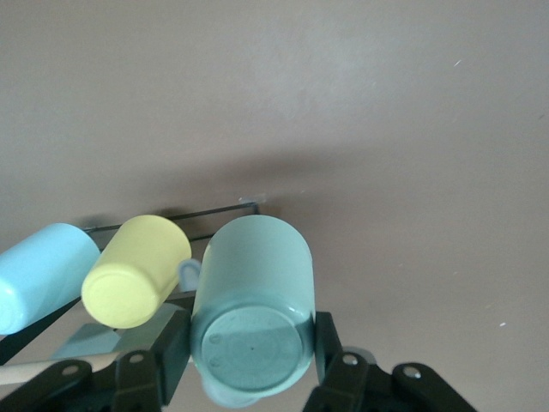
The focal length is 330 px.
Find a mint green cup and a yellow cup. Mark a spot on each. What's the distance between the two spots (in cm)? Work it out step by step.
Mint green cup: pixel (252, 347), depth: about 14.1 cm
Yellow cup: pixel (132, 278), depth: about 25.7 cm
Offset across the image: about 10.2 cm
Depth offset = 25.7 - 14.1 = 11.6 cm
Total distance = sqrt(offset across the image^2 + depth offset^2) = sqrt(10.2^2 + 11.6^2) = 15.4 cm
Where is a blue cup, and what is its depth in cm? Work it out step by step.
Position in the image: (45, 269)
Opposite edges: (20, 242), (59, 307)
Span in the image = sqrt((59 - 20)^2 + (307 - 242)^2) = 76 px
True span: about 6.3 cm
Depth = focal length * true span / span in the image = 330 * 6.3 / 76 = 27.4 cm
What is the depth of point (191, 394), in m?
0.46
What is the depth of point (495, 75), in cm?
34.3
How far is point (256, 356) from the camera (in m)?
0.14
